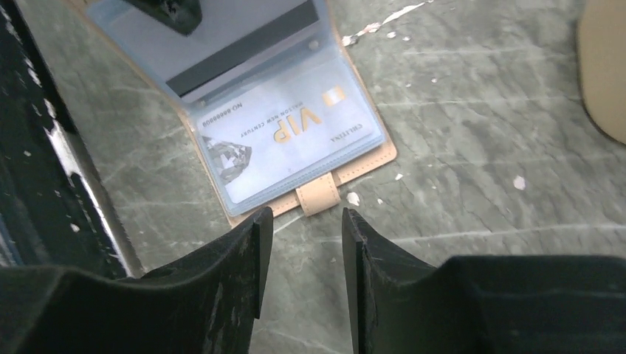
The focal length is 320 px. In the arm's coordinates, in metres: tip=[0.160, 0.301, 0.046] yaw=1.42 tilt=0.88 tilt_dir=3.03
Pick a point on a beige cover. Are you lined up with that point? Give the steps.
Beige cover: pixel (316, 195)
Spot straight below the gripper: (311, 208)
Gap right in the picture ≈ 0.003 m
Gap up in the picture ≈ 0.008 m
Picture right, in the arm's axes = (cos(yaw), sin(yaw)) = (cos(1.42), sin(1.42)) = (0.150, 0.989)
Picture up, in the arm's axes = (-sin(yaw), cos(yaw)) = (-0.989, 0.150)
Move = gap right × picture right + gap up × picture up = 0.003 × (0.150, 0.989) + 0.008 × (-0.989, 0.150) = (-0.007, 0.004) m
Goal = tip + move = (0.160, 0.301) + (-0.007, 0.004) = (0.153, 0.305) m
Distance to move = √((-0.007)² + 0.004²) = 0.008 m
Lined up (within 0.02 m)? 0.008 < 0.02, so yes
